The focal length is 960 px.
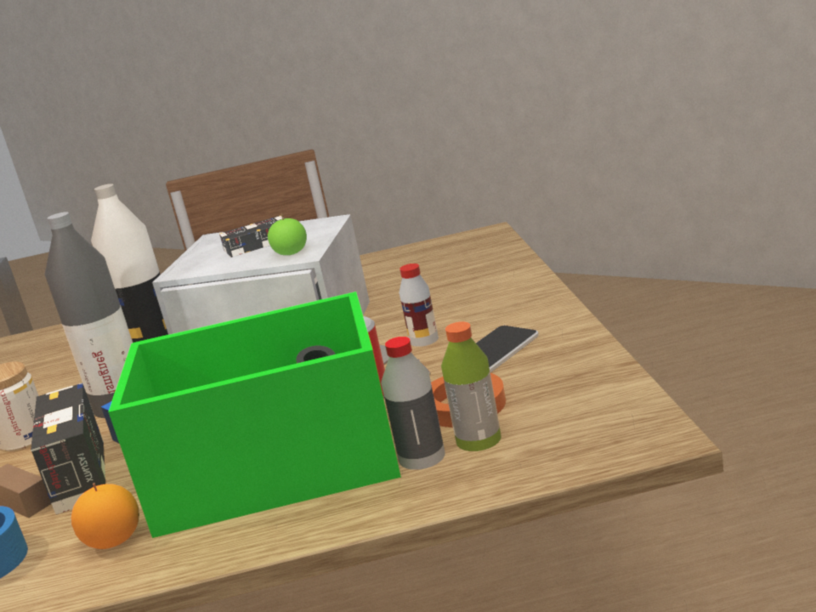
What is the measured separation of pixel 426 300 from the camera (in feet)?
4.788

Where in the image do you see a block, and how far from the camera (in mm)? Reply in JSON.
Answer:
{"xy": [22, 491], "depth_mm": 1209}

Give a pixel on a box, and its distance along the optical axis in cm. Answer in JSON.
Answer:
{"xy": [247, 237], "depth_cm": 154.3}

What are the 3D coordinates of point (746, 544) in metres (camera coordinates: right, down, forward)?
(0.741, 0.521, 2.093)

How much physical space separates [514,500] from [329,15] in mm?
3247

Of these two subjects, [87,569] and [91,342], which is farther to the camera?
[91,342]

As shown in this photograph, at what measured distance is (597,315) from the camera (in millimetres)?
3351

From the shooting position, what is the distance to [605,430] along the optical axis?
1151 mm

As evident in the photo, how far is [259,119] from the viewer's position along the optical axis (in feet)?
14.516

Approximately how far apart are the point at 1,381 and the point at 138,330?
24.6 centimetres

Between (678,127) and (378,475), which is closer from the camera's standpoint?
(378,475)

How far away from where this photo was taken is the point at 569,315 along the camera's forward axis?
4.863 ft

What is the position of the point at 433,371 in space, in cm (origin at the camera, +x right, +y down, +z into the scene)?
(3.6, 9.6, 139.0)

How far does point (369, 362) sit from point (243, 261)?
49.6cm

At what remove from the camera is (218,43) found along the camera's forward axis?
4382 mm

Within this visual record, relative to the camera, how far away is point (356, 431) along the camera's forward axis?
1.111 m

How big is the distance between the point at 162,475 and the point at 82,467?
0.171 metres

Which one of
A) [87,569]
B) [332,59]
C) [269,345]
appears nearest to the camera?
[87,569]

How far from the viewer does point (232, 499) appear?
1.119 metres
